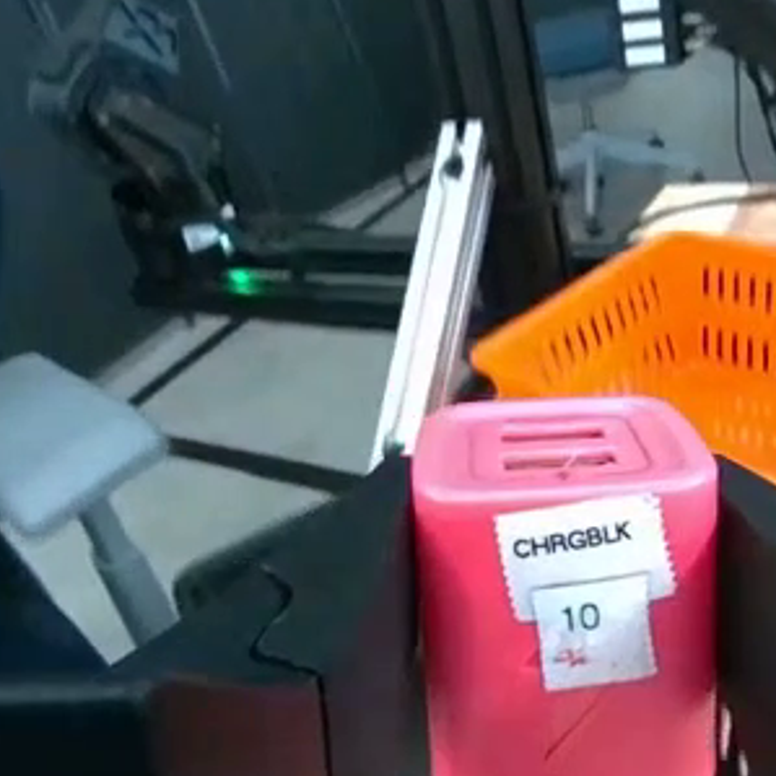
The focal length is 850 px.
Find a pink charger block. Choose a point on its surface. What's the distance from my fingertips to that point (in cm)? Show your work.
Where the fingertips would meet: at (577, 505), depth ≈ 10.9 cm
Pink charger block: at (564, 484), depth ≈ 8.6 cm
Forward = object depth - fingertip depth = 8.6 - 10.9 = -2.3 cm
Right of the fingertips ≈ -0.4 cm
Down from the fingertips ≈ -0.6 cm
Total distance = √(forward² + right² + down²) = √((-2.3)² + (-0.4)² + (-0.6)²) = 2.4 cm
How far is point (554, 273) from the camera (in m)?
0.360
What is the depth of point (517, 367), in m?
0.286
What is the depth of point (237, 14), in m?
2.465
